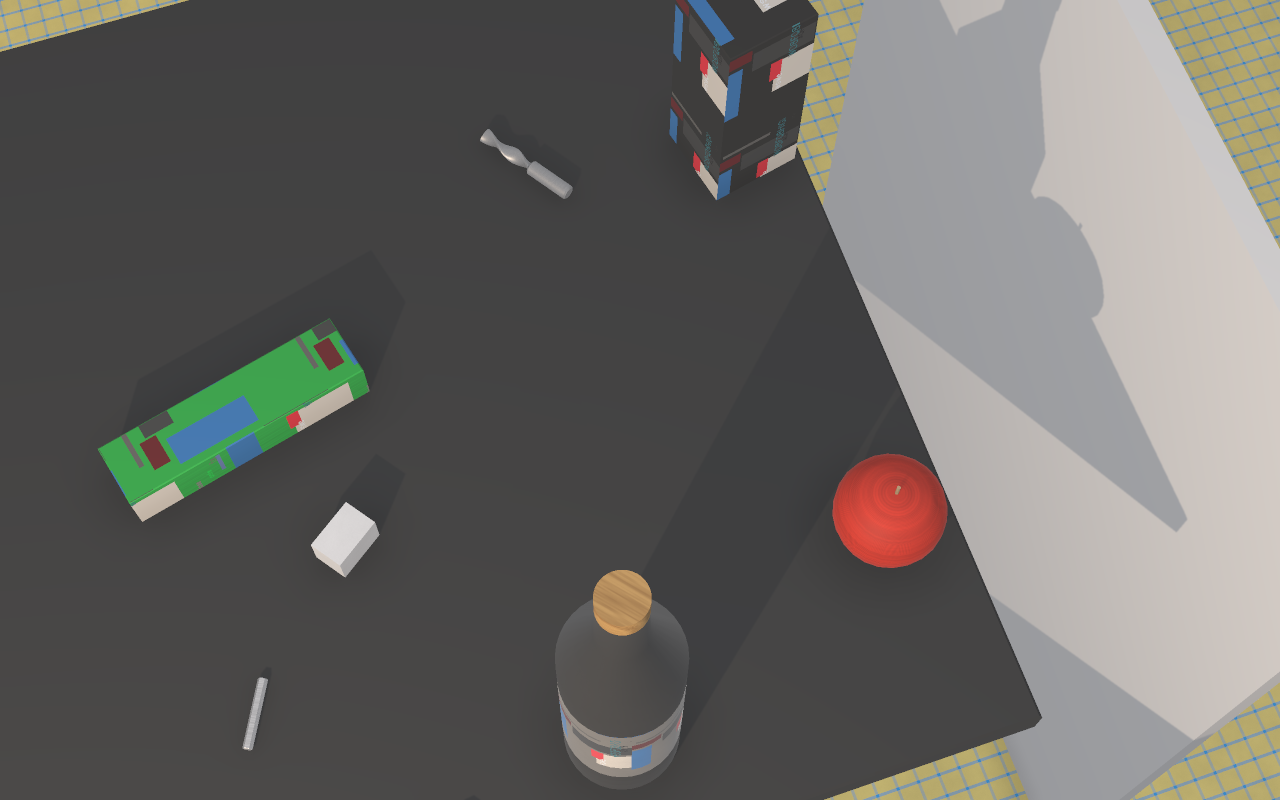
What's the z-distance of the bottle seen at <621, 683> from the camera, in metres?
1.04
Estimate the extra distance from the camera to the spot at pixel <1155, 579> compared with the box seen at <739, 86>. Report lengths in metres.
0.28
What's the depth of the spot at pixel <811, 131> in this frame, in metres?
2.44
The spot at pixel <605, 723> is how far from the camera, in metres?
1.07
